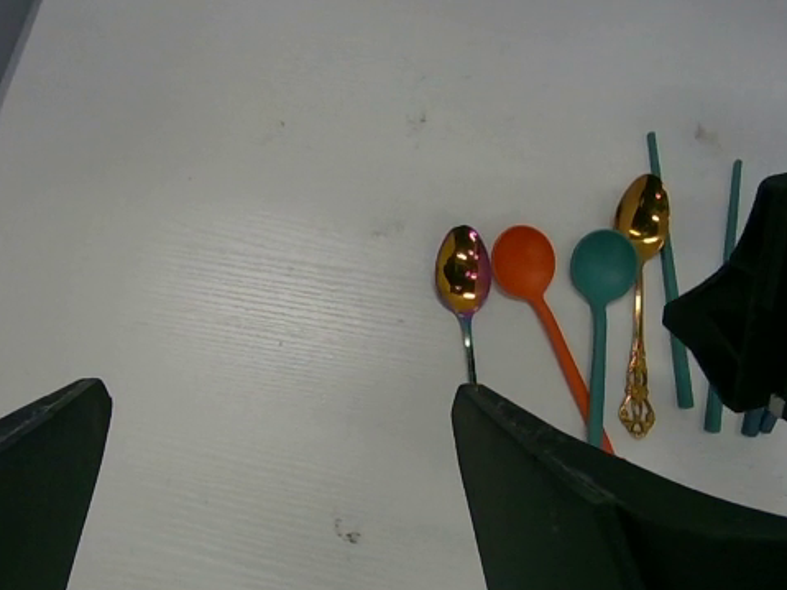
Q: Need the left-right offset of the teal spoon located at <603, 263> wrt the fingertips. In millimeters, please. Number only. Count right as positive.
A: 187
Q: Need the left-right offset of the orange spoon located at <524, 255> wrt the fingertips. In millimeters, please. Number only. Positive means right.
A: 138
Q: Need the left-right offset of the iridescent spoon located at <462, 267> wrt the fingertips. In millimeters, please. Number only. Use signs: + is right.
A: 98
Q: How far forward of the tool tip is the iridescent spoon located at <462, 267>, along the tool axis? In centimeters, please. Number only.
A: 18.5
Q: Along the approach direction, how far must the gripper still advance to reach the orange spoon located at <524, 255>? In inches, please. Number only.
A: 7.7
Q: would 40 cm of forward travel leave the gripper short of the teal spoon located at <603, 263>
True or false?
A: False.
